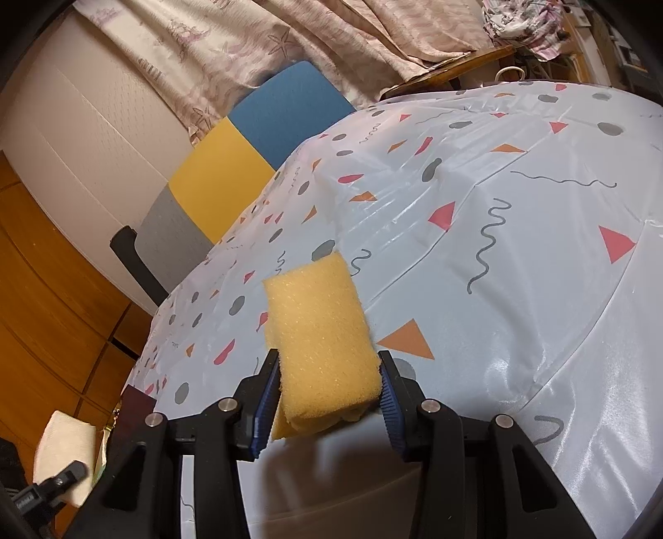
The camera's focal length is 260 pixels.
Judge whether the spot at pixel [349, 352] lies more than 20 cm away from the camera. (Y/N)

N.

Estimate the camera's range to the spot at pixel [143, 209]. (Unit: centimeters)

106.6

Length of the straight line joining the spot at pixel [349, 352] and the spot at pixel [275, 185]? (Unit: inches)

26.6

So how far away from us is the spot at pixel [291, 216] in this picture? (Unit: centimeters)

41.0

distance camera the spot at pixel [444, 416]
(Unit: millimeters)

64

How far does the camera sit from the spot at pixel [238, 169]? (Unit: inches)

32.9

